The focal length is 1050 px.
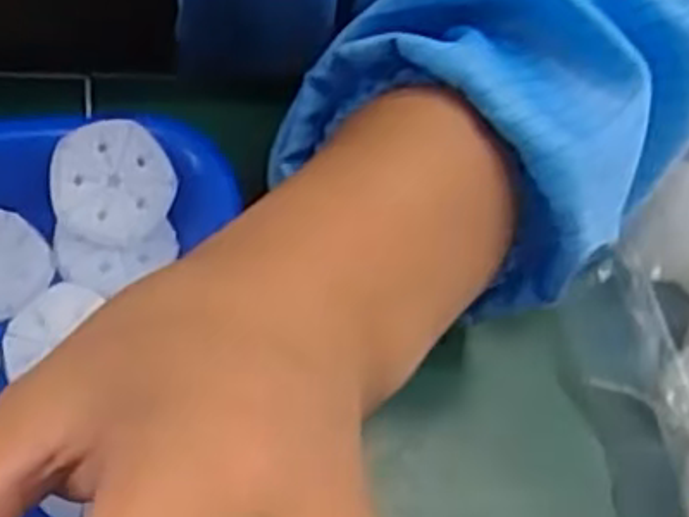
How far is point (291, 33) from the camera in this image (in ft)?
1.20

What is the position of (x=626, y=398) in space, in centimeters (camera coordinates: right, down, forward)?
(8.3, 4.5, 35.8)

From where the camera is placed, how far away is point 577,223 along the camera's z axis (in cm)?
29.9

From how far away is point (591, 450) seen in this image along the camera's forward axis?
35.0cm

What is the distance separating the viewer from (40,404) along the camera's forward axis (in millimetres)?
211

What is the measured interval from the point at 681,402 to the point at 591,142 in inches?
3.64

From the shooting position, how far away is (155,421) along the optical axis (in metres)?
0.18

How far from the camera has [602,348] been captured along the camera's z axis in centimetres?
36.6

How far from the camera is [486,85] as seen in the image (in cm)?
29.6

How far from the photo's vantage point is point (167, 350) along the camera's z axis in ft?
0.67

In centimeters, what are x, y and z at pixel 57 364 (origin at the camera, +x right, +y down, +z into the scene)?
(-6.2, 2.3, 22.1)

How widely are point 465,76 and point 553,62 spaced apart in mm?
27

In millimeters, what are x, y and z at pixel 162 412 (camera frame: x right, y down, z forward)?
(-33, 28, 186)

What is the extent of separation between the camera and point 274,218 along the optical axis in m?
0.26
